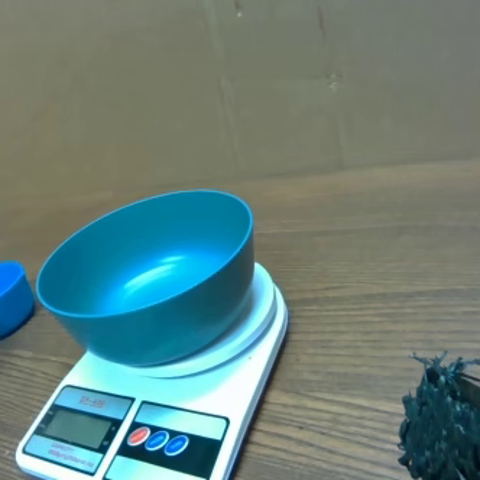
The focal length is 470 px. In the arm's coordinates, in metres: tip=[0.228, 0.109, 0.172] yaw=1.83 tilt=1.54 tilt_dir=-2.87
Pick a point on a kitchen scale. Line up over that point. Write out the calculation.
Kitchen scale: at (146, 422)
Spot straight below the gripper: below the image
Offset right in the image ≈ -0.078 m
Offset up in the image ≈ 0.146 m
Image right, in the arm's axes = (cos(yaw), sin(yaw)) = (cos(1.83), sin(1.83)) = (-0.256, 0.967)
Image up, in the arm's axes = (-sin(yaw), cos(yaw)) = (-0.967, -0.256)
Move = offset right × image right + offset up × image up = -0.078 × (-0.256, 0.967) + 0.146 × (-0.967, -0.256) = (-0.121, -0.113) m
Target = tip + move = (0.228, 0.109) + (-0.121, -0.113) = (0.107, -0.004) m
Distance to move = √((-0.121)² + (-0.113)²) = 0.166 m
Lined up before moving (within 0.02 m)? 0.166 ≥ 0.02, so no
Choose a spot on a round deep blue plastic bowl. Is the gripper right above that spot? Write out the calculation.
Round deep blue plastic bowl: at (143, 279)
Spot straight below the gripper: below the image
Offset right in the image ≈ -0.085 m
Offset up in the image ≈ 0.282 m
Image right, in the arm's axes = (cos(yaw), sin(yaw)) = (cos(1.83), sin(1.83)) = (-0.256, 0.967)
Image up, in the arm's axes = (-sin(yaw), cos(yaw)) = (-0.967, -0.256)
Move = offset right × image right + offset up × image up = -0.085 × (-0.256, 0.967) + 0.282 × (-0.967, -0.256) = (-0.251, -0.154) m
Target = tip + move = (0.228, 0.109) + (-0.251, -0.154) = (-0.023, -0.045) m
Distance to move = √((-0.251)² + (-0.154)²) = 0.294 m
Lined up (within 0.02 m)? 0.294 ≥ 0.02, so no
